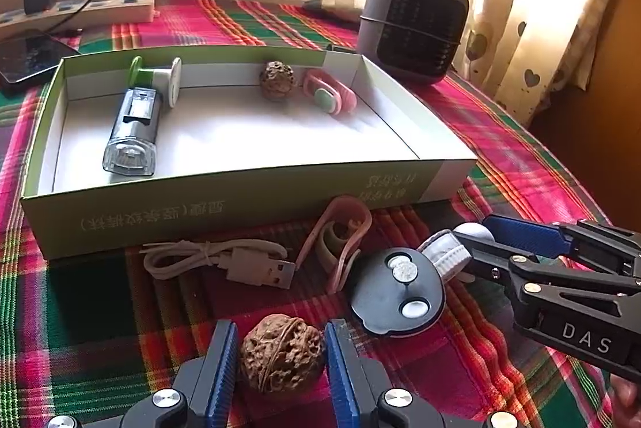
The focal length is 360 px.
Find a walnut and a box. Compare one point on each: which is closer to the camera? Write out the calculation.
Walnut: at (280, 355), depth ≈ 10.6 cm
Box: at (223, 194), depth ≈ 14.0 cm
Comparison: 10.6 < 14.0
Closer to the camera: walnut
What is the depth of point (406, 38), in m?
0.31
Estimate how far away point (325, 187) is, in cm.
16.1
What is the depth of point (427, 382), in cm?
13.1
